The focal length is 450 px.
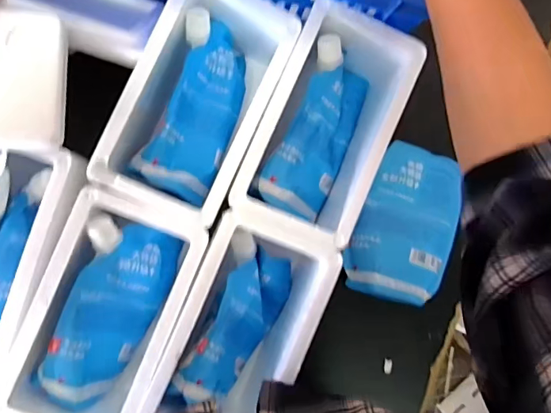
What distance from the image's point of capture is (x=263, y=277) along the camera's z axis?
0.503 meters

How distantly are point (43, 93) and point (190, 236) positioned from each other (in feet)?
0.584

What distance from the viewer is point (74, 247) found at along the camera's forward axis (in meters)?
0.413

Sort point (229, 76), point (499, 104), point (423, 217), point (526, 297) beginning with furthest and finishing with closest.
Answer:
point (423, 217) > point (229, 76) > point (499, 104) > point (526, 297)

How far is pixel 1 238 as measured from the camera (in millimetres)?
424

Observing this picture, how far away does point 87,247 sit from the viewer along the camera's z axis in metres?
0.422

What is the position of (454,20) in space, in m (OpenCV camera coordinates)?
(0.126, -0.131, 0.319)

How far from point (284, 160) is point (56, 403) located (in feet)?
1.059

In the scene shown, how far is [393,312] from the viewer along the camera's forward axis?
59.6 centimetres

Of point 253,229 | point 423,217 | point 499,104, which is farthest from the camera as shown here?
point 423,217

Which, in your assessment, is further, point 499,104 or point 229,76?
point 229,76

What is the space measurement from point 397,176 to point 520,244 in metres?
0.301

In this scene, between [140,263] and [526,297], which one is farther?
[140,263]

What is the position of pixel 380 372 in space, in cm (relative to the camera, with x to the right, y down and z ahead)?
(13.6, 21.6, 58.6)

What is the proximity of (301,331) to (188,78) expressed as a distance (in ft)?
0.918

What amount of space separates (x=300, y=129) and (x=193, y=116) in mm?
118

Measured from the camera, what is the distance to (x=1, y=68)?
37.8cm

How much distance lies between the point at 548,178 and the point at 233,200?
0.853ft

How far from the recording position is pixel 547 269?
0.828 ft

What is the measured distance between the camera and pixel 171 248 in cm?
49.2

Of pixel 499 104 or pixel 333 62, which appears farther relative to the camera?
pixel 333 62

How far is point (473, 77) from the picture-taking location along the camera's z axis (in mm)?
312

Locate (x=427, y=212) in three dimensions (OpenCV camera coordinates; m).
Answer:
(0.190, 0.007, 0.561)
